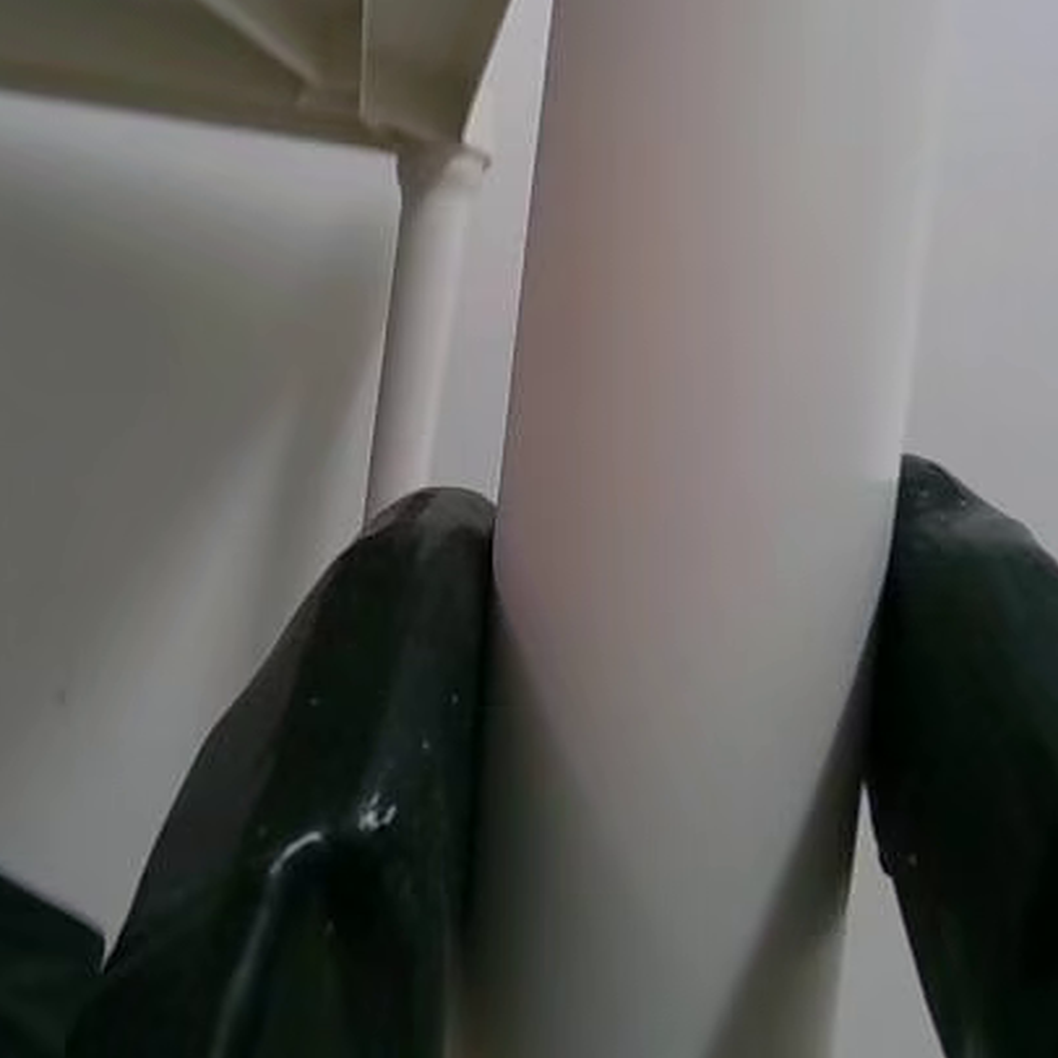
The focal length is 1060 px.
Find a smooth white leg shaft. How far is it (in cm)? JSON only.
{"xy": [712, 363], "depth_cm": 7.1}
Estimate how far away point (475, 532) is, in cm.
8.3
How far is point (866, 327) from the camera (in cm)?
7.4
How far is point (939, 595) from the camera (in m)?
0.072
